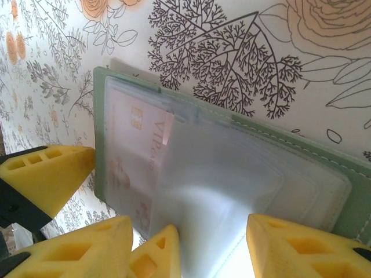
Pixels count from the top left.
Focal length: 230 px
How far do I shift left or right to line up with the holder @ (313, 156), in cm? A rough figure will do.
For the holder @ (313, 156): 4 centimeters right.
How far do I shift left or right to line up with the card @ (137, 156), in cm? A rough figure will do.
For the card @ (137, 156): 3 centimeters left.
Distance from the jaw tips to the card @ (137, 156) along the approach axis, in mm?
53 millimeters in the pointing direction.
